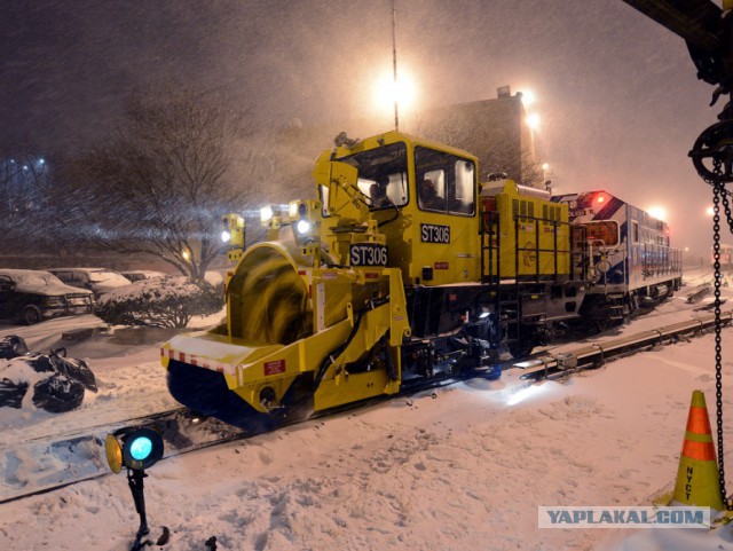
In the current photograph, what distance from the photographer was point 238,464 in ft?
15.4

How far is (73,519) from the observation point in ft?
12.3

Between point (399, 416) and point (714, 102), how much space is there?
175 inches

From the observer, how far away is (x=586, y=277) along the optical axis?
10742 millimetres

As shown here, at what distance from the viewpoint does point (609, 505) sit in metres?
3.66

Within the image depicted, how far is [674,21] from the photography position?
3.25 metres

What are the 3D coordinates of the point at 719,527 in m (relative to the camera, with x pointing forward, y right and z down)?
(3.01, 2.25, 1.60)

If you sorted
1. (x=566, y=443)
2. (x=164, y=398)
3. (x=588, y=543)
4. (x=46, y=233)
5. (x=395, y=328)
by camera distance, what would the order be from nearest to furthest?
(x=588, y=543)
(x=566, y=443)
(x=395, y=328)
(x=164, y=398)
(x=46, y=233)

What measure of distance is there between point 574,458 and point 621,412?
174cm

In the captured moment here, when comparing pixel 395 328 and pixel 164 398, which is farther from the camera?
pixel 164 398

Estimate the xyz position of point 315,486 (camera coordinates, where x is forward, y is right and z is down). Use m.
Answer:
(4.12, -0.45, 1.84)

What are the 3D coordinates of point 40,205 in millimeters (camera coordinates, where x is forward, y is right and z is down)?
(24688, -17031, -3652)

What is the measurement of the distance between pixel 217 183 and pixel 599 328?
12.0m

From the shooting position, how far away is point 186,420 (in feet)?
19.0

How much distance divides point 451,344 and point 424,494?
135 inches

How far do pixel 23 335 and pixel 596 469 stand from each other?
593 inches

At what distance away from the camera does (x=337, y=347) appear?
17.9 ft

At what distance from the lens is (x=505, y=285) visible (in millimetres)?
7953

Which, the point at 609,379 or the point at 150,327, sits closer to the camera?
the point at 609,379

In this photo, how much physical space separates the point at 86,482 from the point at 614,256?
13.1 m

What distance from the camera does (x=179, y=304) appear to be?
11664 millimetres

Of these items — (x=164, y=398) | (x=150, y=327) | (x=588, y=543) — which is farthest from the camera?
(x=150, y=327)

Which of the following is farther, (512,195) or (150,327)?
(150,327)
